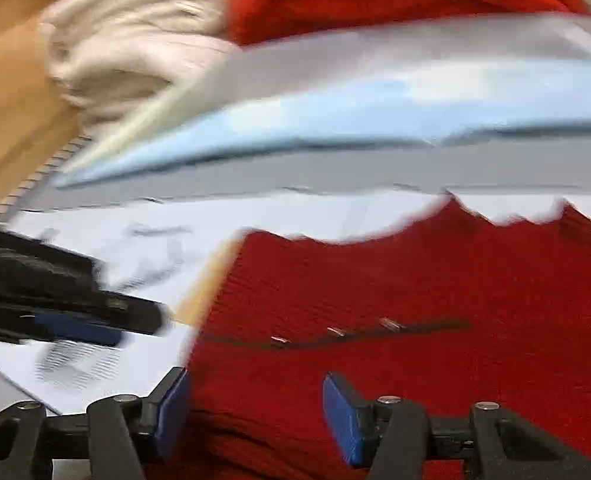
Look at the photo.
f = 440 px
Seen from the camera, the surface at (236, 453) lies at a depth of 232 mm.
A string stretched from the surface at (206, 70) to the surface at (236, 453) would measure 637 mm.
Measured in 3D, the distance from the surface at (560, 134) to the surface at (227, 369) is 429 mm.
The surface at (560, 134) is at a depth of 427 mm.
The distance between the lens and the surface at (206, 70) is 703 mm.
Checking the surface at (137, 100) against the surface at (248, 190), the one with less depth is the surface at (248, 190).
